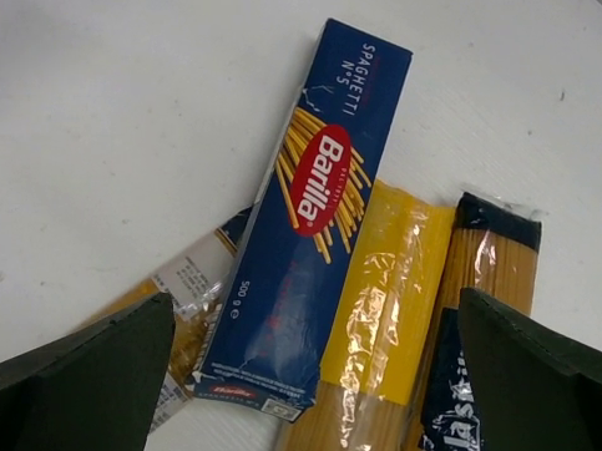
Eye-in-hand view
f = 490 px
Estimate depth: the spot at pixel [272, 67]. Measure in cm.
38.6

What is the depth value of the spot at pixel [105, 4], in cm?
37.4

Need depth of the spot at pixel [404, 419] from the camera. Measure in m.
0.321

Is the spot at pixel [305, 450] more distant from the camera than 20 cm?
yes

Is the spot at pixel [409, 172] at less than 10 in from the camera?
no

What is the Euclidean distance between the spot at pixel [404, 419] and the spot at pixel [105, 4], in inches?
14.4

